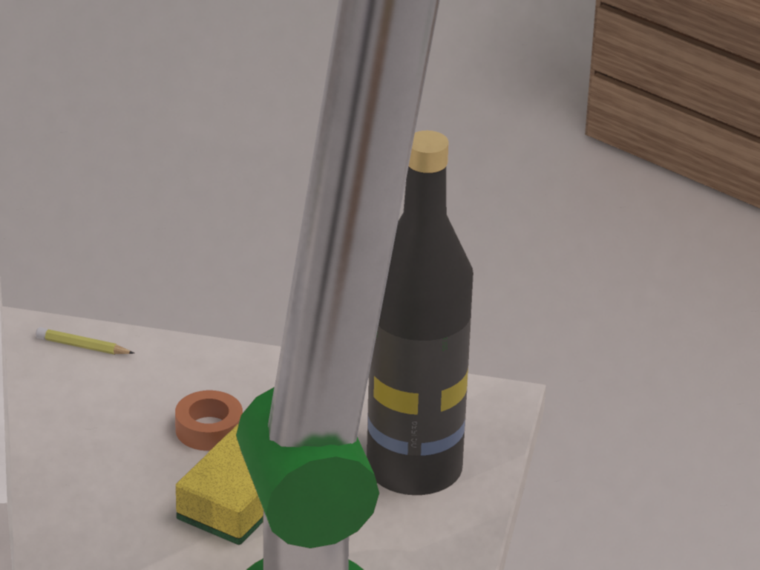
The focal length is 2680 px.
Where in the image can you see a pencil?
[81,341]

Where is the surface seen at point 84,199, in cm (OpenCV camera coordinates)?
(-39.4, -11.4, 356.8)

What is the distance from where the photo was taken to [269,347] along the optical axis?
7.299 ft

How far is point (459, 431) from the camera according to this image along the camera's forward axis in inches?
81.15

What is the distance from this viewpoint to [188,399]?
2.135 meters

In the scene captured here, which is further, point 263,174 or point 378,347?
point 263,174

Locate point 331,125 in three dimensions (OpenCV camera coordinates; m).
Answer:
(-0.031, -0.101, 1.688)

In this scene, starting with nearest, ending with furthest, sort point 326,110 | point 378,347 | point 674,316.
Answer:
point 326,110 < point 378,347 < point 674,316

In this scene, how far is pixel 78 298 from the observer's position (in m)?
3.385

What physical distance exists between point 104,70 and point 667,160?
82.2cm

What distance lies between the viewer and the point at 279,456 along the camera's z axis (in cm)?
181.7

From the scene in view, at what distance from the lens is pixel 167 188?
141.50 inches

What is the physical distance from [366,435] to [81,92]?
1.747 metres

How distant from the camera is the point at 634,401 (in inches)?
127.66

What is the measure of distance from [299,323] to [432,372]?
258mm

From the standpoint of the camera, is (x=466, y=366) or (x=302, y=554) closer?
(x=302, y=554)

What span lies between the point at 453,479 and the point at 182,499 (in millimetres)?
215

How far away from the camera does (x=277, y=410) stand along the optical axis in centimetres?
181.7
